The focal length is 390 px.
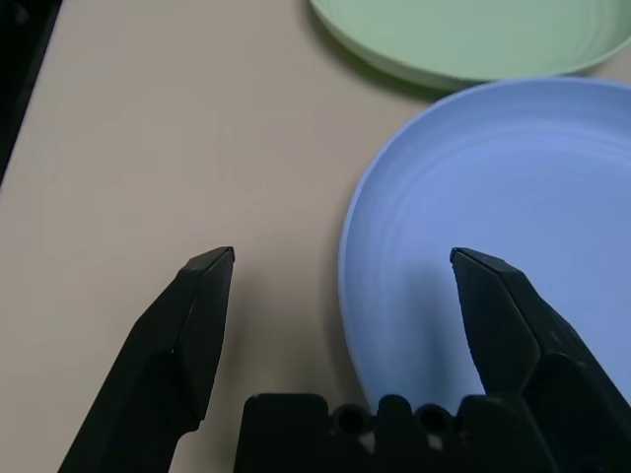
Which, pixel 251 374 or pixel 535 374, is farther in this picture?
pixel 251 374

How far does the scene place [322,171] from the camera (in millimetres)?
187

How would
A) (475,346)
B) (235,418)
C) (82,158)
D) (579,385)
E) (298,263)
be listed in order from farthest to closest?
(82,158), (298,263), (235,418), (475,346), (579,385)

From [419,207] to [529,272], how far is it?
2.09 inches

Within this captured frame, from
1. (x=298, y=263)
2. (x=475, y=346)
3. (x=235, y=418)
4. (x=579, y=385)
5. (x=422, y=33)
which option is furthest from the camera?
(x=422, y=33)

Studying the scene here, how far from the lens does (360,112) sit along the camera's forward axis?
20.2cm

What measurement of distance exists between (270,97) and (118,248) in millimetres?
110

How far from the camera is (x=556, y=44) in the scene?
0.212 m

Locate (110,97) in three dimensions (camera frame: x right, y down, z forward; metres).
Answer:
(-0.116, -0.079, 0.218)

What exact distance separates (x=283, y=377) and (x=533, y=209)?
131mm

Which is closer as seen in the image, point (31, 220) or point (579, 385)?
point (579, 385)

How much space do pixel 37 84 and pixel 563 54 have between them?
0.299 metres

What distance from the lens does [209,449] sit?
13.8 cm

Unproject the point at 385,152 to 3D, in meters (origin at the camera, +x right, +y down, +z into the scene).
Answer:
(0.030, -0.036, 0.166)

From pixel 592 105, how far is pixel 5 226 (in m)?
0.282

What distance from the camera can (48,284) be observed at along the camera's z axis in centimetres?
16.9

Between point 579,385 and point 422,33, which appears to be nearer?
point 579,385

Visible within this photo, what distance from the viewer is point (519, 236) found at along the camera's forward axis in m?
0.168

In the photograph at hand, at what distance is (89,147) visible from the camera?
0.202 meters

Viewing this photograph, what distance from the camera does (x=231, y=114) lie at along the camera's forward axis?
0.678 ft

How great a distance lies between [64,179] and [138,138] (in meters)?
0.042

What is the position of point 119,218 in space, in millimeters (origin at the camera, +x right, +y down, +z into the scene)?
(-92, -9, 182)

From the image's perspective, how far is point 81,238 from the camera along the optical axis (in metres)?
0.178
